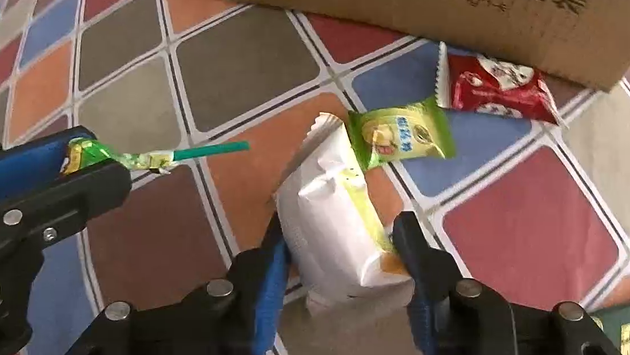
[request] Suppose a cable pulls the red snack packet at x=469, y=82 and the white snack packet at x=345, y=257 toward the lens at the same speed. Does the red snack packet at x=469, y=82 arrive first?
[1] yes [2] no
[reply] [2]
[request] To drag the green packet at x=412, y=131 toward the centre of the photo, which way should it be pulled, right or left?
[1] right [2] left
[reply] [2]
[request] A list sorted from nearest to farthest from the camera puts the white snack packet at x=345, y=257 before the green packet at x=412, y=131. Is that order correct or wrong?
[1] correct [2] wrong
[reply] [1]
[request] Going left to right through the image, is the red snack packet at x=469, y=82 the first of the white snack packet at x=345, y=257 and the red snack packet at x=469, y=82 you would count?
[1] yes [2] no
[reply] [2]
